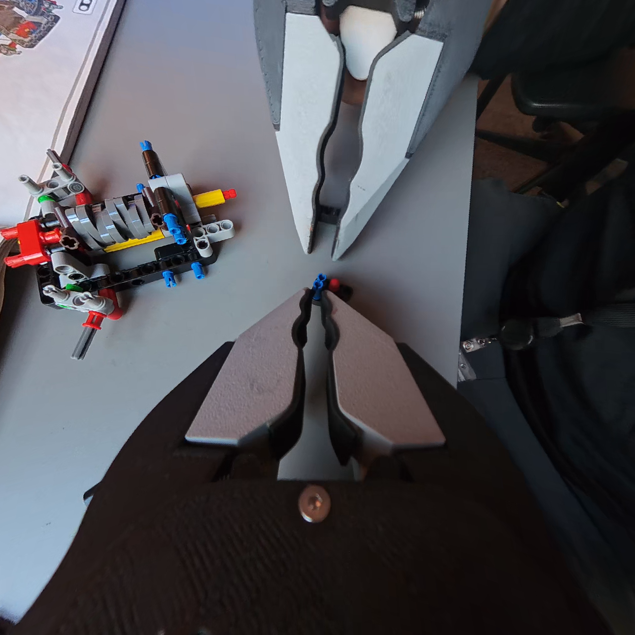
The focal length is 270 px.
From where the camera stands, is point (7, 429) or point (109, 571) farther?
point (7, 429)

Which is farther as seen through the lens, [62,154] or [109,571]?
[62,154]

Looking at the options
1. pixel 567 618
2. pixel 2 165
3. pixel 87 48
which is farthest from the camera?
pixel 87 48

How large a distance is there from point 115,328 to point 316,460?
0.129m

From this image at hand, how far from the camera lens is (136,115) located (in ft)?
0.618

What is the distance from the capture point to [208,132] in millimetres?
189

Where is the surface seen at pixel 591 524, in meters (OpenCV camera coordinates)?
(0.237, 0.179, 0.231)

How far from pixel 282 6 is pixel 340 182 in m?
0.091

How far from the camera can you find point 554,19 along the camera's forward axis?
0.666 feet

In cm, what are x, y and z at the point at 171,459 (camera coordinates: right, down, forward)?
(-3.3, 3.2, 6.1)

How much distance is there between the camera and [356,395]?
7.6 centimetres

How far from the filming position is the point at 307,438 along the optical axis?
0.139 m

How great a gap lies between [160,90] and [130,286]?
0.516ft

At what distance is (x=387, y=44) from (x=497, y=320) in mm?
261

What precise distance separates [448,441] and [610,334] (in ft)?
0.691

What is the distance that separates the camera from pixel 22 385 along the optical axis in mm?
134

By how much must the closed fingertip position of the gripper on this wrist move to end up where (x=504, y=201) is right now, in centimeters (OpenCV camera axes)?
(23.1, -12.9, 17.7)

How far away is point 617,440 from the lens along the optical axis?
184 millimetres

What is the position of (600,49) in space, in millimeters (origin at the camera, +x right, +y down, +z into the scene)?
(252, -239, 237)

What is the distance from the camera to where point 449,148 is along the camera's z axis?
20.5 cm

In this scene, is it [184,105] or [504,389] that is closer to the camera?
[184,105]

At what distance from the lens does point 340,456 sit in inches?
5.34

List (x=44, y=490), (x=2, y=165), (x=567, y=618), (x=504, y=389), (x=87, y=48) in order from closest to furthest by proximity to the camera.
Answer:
(x=567, y=618)
(x=44, y=490)
(x=2, y=165)
(x=87, y=48)
(x=504, y=389)

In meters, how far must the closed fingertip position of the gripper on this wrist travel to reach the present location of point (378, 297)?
0.040

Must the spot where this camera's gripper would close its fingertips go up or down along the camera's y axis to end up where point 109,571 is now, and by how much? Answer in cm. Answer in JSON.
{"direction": "down", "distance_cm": 5.5}

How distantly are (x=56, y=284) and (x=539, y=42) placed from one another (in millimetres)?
389

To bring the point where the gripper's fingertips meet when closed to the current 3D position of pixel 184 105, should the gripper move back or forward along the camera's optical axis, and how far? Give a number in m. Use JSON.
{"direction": "forward", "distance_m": 0.042}
